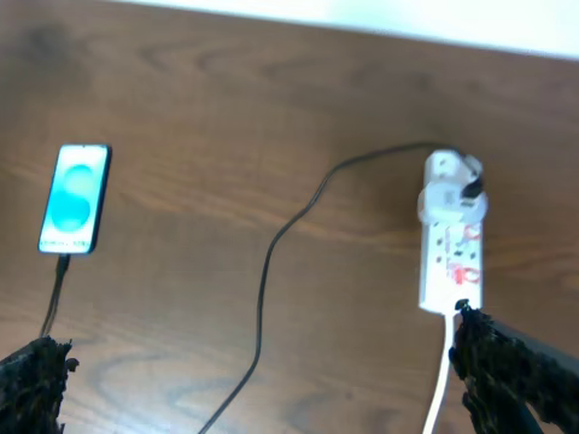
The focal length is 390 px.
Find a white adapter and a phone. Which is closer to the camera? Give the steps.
White adapter: at (452, 212), depth ~ 44.7 cm
Phone: at (80, 180), depth ~ 53.9 cm
Compare the depths: 44.7 < 53.9
Closer: white adapter
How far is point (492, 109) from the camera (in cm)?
55.5
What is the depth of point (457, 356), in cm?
8.8
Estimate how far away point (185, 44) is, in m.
0.618
